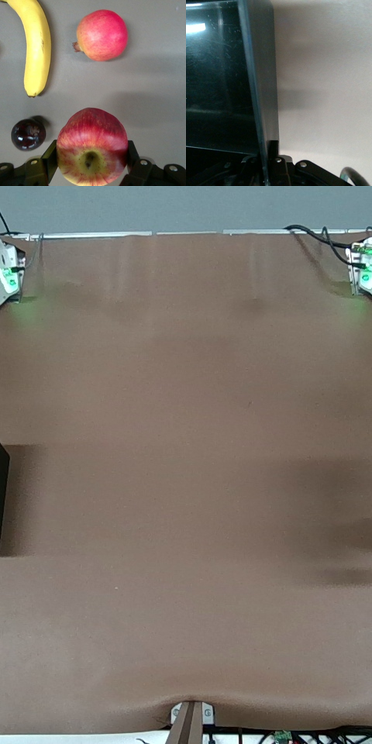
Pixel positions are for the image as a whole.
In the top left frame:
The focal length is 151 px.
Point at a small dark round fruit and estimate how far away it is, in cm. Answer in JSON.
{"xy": [28, 134], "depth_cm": 26.8}
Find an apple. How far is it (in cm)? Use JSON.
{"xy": [92, 135], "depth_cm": 12.5}
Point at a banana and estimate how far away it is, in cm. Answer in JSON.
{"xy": [38, 46], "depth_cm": 24.5}
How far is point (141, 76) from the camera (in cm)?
28.3
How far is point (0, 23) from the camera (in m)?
0.28
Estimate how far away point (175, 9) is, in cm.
25.4
